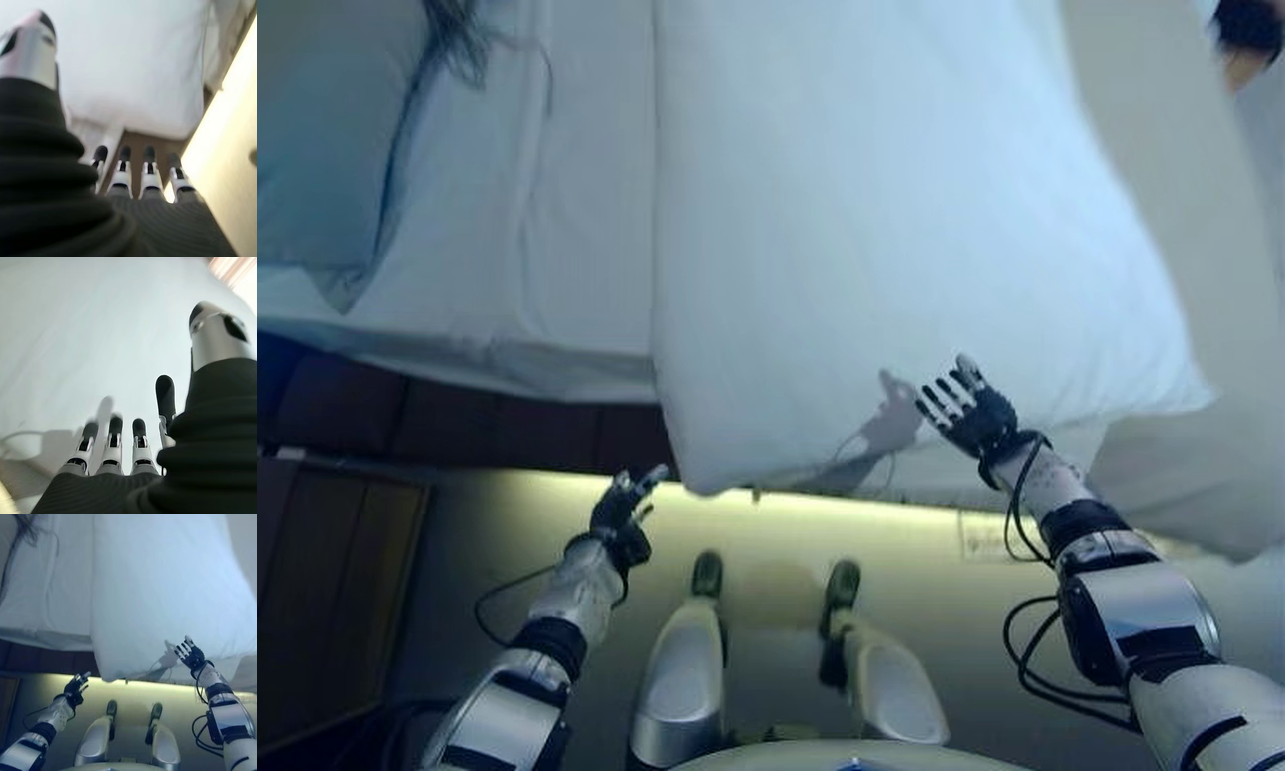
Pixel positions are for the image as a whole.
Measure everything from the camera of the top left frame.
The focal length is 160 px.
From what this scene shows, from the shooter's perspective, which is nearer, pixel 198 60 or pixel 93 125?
pixel 198 60

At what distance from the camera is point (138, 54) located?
0.722ft

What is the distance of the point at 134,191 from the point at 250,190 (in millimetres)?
286

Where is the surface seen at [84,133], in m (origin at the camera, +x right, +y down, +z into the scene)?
(-0.091, 0.011, 0.330)

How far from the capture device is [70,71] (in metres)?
0.256

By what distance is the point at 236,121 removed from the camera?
0.423 m

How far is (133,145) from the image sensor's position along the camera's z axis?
0.365 meters

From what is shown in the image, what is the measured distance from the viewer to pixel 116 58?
0.753 feet

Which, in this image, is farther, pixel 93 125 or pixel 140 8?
pixel 93 125

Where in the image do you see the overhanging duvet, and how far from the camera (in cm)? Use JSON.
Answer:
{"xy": [129, 64], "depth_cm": 22.4}

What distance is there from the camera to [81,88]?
0.249 meters

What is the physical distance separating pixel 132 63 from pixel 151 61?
27mm

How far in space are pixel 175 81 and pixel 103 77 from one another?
0.103m

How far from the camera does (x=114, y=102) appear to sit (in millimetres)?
235

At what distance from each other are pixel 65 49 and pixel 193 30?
194 millimetres

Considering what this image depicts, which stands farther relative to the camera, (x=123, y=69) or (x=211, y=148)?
(x=211, y=148)

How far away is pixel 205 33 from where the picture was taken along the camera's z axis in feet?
0.687

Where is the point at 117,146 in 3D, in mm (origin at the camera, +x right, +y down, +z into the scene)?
(-26, 42, 376)
